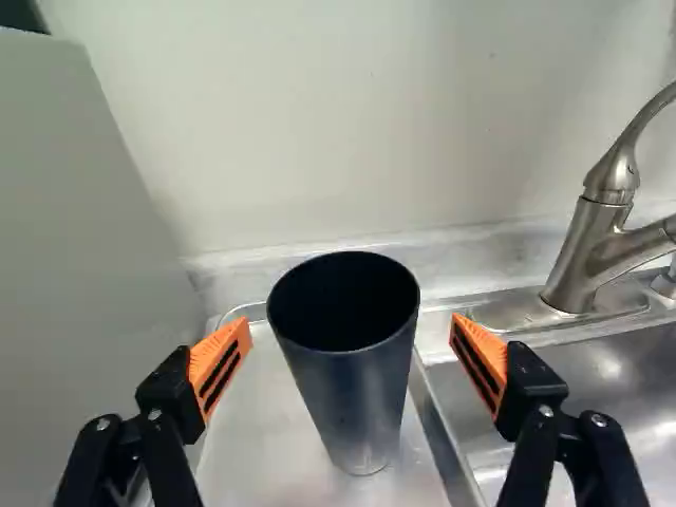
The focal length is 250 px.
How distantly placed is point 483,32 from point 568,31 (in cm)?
10.5

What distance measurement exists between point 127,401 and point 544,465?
27.1cm

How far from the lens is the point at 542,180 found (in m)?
0.366

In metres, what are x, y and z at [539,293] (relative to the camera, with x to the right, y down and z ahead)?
(0.278, 0.045, 0.365)

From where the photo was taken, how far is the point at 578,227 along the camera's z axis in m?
0.288

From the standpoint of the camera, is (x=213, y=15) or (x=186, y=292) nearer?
(x=213, y=15)

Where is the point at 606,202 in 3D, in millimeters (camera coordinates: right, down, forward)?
(272, -62, 260)

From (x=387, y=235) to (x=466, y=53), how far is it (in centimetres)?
22.7

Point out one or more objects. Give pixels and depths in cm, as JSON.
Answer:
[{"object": "cup", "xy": [354, 387], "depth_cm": 12.8}, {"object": "tray", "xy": [259, 454], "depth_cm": 22.6}]

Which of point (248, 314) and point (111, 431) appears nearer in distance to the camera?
point (111, 431)

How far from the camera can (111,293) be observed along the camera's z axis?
0.644 feet

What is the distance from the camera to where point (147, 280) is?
0.782 ft

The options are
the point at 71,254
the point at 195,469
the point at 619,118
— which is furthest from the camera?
the point at 619,118

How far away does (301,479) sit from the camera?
0.209m

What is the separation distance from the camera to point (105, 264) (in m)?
0.194

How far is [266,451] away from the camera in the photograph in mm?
228

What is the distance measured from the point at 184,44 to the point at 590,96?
0.477 metres

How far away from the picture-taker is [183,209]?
330 mm
